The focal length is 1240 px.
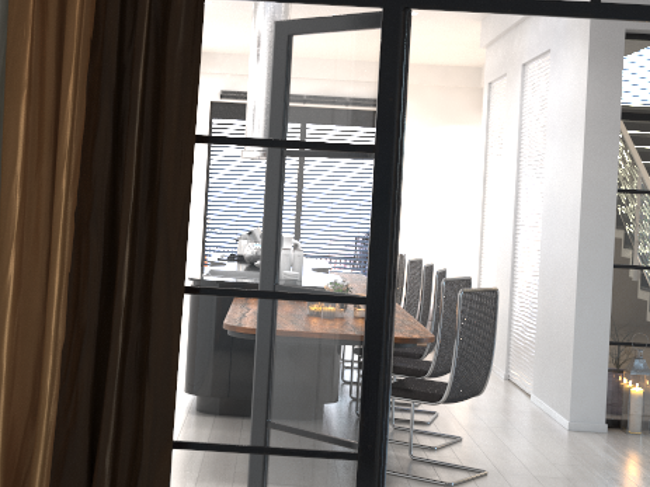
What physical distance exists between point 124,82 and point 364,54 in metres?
0.84

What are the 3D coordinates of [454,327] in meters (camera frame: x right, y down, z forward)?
(0.78, 0.51, 7.67)

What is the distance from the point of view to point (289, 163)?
4213 mm

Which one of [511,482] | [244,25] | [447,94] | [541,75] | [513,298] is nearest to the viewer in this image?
[244,25]

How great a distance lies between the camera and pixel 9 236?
12.6 feet

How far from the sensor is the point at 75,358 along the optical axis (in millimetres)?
3889

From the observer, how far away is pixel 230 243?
166 inches

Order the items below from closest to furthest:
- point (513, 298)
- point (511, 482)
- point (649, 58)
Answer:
1. point (511, 482)
2. point (649, 58)
3. point (513, 298)

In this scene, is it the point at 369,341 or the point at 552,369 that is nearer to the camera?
the point at 369,341

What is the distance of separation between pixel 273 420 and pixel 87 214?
3.16ft

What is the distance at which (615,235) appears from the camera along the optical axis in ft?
28.5

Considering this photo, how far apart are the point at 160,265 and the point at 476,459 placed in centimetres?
392

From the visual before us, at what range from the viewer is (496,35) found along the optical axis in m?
11.8

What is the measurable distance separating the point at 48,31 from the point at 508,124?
25.5 feet

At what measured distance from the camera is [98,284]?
3.87 meters

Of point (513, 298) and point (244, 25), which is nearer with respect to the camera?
point (244, 25)

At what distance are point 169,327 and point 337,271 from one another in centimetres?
69

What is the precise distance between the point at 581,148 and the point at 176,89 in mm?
5165

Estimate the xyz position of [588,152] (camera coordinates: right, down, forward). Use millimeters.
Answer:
(1762, -616, 8452)

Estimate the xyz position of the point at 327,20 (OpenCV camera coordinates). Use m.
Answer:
(0.01, -0.76, 4.20)

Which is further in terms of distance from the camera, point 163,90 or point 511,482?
point 511,482

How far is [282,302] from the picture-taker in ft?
13.9

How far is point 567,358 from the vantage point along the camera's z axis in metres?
8.63
